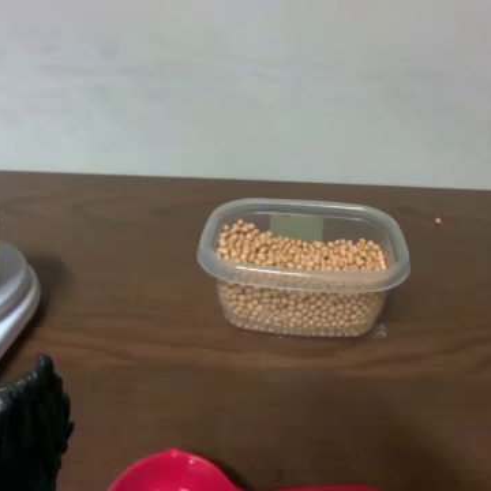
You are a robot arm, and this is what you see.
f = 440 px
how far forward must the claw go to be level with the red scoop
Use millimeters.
Around 84 mm

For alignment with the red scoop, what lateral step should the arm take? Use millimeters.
53 mm to the left

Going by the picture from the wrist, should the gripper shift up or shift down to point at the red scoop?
Down

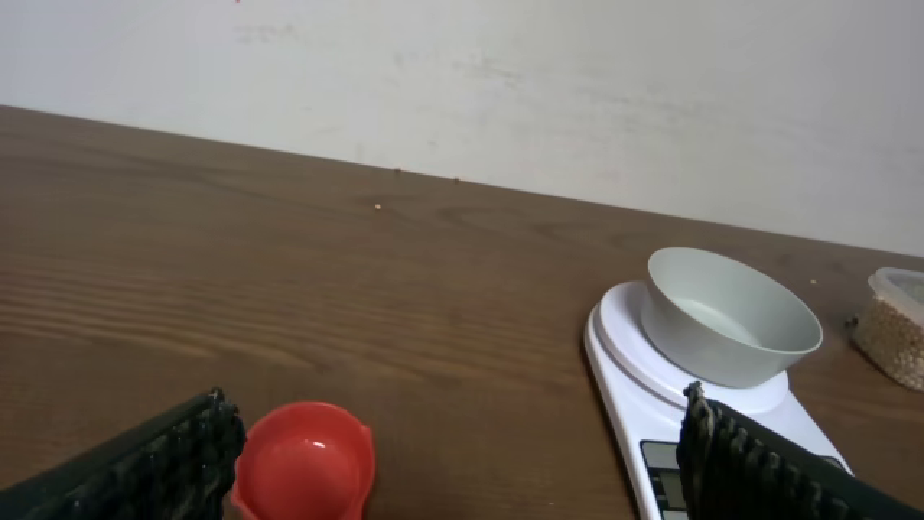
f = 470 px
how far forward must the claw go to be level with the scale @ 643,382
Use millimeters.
Around 174 mm

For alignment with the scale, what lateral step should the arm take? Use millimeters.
119 mm to the right

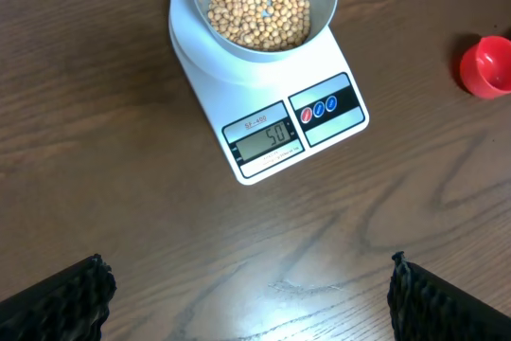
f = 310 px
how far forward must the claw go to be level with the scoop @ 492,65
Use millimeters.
Around 287 mm

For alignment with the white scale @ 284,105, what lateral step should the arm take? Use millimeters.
29 mm to the right

